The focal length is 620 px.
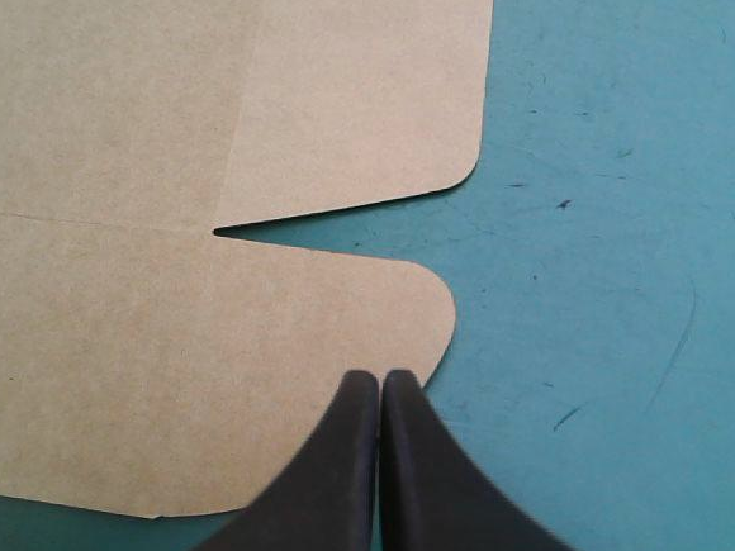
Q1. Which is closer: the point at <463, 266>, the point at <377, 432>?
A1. the point at <377, 432>

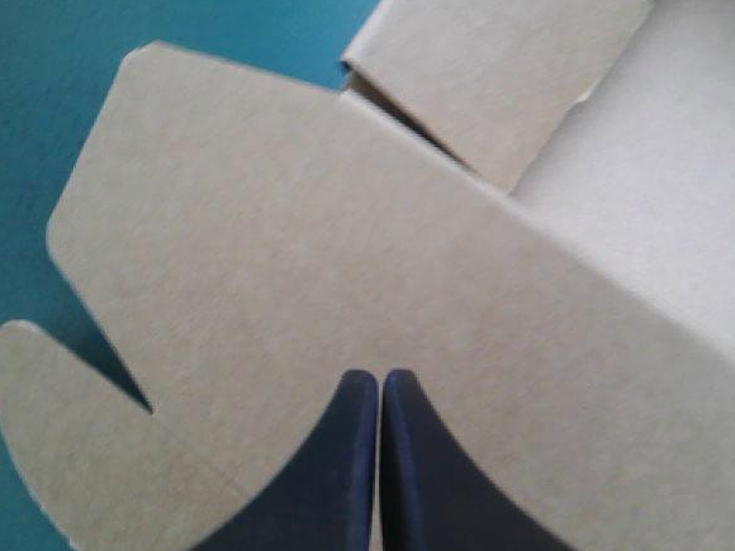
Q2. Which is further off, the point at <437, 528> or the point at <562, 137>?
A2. the point at <562, 137>

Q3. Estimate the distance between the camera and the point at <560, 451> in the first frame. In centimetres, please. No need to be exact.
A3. 21 cm

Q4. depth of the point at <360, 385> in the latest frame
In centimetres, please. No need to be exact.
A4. 11 cm

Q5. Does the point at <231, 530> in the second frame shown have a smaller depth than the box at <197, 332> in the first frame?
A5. yes

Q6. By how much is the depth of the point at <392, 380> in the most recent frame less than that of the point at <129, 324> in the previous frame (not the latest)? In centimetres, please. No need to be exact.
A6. 12 cm

